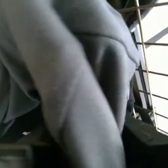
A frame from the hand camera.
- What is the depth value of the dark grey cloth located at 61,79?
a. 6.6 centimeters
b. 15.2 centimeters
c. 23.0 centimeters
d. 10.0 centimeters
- a
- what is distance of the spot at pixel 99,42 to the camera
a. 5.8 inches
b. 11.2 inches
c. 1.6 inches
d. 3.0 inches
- d
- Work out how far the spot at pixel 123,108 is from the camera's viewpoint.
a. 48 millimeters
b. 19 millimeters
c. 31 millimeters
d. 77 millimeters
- d
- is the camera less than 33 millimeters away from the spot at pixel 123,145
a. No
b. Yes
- a
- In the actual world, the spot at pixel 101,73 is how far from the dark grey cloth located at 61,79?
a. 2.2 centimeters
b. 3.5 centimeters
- a
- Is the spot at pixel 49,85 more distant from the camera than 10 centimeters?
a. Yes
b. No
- b
